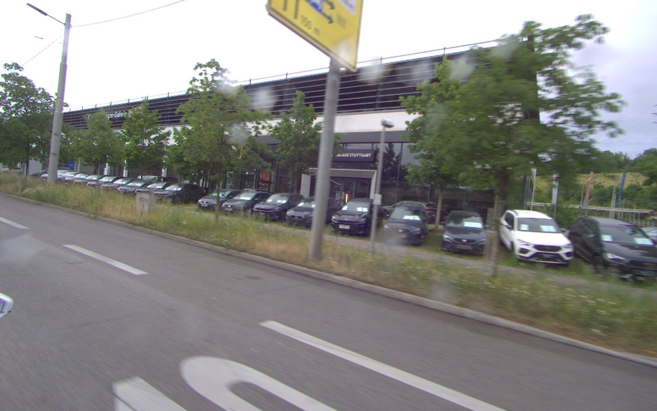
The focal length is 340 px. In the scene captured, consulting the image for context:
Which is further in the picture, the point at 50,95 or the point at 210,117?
the point at 50,95

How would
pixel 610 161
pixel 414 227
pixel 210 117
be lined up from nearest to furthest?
pixel 610 161 → pixel 210 117 → pixel 414 227

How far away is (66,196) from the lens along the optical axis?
58.0ft

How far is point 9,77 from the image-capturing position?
22.9 m

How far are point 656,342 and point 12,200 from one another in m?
26.3

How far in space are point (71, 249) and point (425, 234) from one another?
547 inches

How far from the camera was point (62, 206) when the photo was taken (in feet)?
53.0

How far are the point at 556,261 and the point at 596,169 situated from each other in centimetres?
611

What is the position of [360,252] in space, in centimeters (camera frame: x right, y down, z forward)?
(90, 110, 1006)

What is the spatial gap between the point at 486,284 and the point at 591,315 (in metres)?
1.76

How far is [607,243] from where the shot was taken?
37.1 feet

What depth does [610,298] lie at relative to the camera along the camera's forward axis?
667cm

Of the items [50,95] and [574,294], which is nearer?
[574,294]

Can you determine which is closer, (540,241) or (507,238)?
(540,241)

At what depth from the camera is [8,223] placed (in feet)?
34.0

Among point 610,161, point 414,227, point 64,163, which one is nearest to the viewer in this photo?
point 610,161

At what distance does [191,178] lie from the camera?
27042mm

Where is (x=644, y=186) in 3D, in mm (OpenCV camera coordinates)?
(13279, -1153, 14269)

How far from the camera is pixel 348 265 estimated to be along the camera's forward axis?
8678 mm

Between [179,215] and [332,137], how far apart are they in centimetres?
808

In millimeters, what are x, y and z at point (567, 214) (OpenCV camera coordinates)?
(34060, -22, 48324)

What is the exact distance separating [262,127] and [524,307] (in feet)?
33.5

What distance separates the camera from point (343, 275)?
779 cm
